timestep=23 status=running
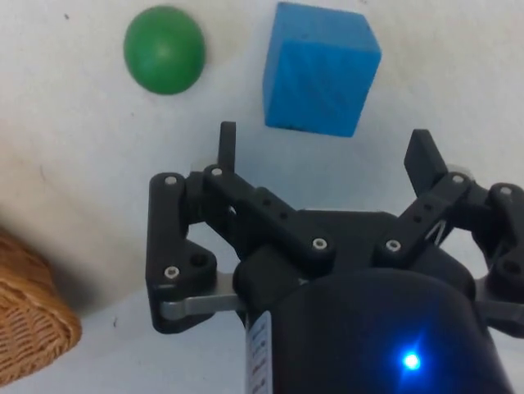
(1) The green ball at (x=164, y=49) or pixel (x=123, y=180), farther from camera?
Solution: It would be pixel (x=123, y=180).
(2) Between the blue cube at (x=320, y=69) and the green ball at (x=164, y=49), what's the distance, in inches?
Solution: Estimated: 3.0 in.
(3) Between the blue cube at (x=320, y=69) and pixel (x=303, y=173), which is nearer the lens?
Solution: It's the blue cube at (x=320, y=69).
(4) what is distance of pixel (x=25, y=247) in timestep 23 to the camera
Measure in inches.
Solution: Estimated at 15.1 in.
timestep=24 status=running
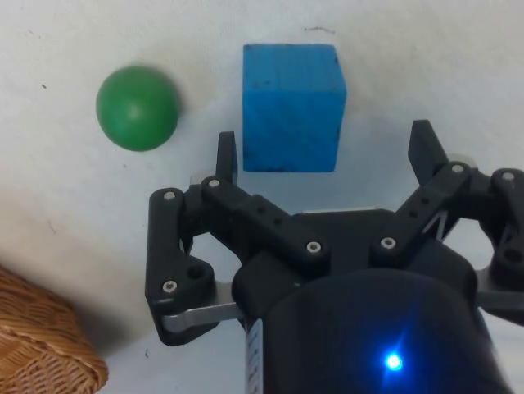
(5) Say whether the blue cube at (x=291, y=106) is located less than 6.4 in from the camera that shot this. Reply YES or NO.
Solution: NO
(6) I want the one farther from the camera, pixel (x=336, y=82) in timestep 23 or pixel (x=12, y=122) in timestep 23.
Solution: Pixel (x=12, y=122) in timestep 23, by depth.
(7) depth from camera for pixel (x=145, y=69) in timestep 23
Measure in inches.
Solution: 9.8 in.
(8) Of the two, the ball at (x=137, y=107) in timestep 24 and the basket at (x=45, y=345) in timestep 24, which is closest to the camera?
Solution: I'd say the ball.
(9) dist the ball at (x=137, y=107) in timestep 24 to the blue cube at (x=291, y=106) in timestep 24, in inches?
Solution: Around 3.0 in.
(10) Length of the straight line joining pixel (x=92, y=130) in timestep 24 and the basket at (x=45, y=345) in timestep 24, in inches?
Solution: That's roughly 6.2 in.
